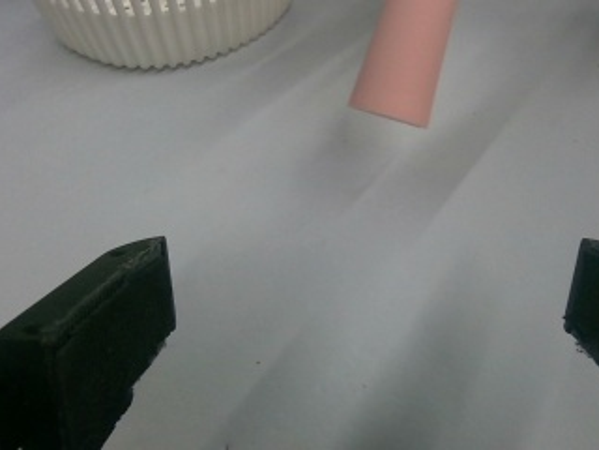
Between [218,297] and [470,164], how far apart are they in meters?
0.130

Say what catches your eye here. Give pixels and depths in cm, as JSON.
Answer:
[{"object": "pink handle", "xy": [405, 57], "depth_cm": 14.7}]

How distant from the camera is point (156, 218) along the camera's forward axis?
170 mm

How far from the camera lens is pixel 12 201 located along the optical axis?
175mm

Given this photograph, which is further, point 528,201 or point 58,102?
point 58,102

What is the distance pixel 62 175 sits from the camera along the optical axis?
0.183 meters

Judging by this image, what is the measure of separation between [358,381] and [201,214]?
91 millimetres

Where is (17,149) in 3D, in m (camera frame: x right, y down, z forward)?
(-0.126, -0.034, 0.192)

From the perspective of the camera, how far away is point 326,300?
148mm

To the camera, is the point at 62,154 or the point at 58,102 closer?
the point at 62,154

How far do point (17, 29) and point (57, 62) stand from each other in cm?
4.5

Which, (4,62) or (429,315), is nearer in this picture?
(429,315)

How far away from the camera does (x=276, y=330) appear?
142 millimetres

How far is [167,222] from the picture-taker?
169mm

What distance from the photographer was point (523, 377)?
13.1cm

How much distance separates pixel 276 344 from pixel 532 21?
0.924ft

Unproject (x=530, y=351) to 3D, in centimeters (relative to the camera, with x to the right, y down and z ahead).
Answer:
(8.1, 4.4, 13.5)

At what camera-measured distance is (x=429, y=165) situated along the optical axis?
188mm
